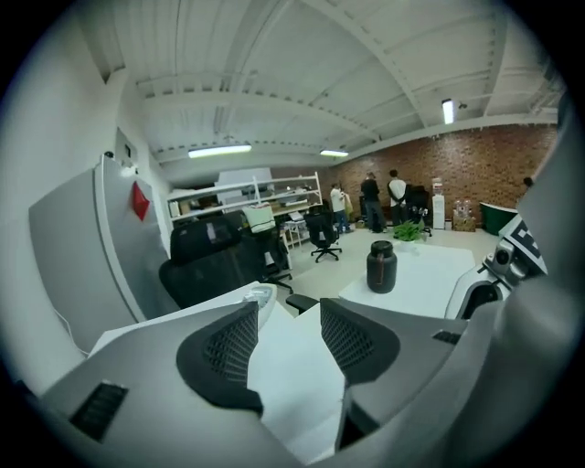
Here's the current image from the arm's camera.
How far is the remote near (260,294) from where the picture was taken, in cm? 27.9 cm
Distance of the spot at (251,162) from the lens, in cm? 343.1 cm
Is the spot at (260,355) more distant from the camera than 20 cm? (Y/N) Y
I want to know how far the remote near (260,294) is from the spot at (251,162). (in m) 3.857 m
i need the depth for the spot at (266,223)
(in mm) 1466 mm
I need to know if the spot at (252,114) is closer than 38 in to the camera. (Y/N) N
